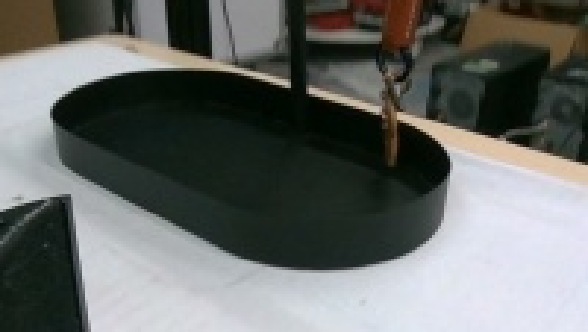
Prompt: At which pixel can you see a black oval tray, and how far away, in feet? If it isn't there, say "None".
Response: (136, 130), 1.6 feet

Prompt: Give the pixel coordinates of the keychain. If it isn't there, say "None".
Response: (395, 48)

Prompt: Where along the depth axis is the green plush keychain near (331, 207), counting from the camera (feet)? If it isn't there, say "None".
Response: None

Prompt: From the camera, how far is the spot at (24, 101) (feet)?
Response: 1.8

